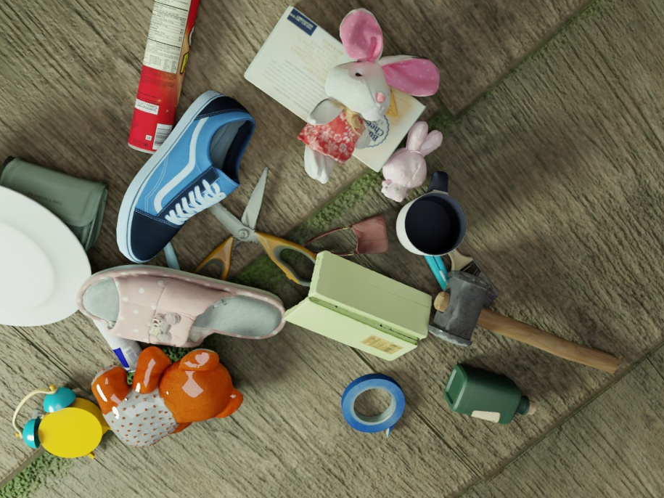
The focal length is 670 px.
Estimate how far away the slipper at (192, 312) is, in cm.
87.8
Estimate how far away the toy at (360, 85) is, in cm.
77.7
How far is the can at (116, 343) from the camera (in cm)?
91.6
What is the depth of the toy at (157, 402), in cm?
91.2
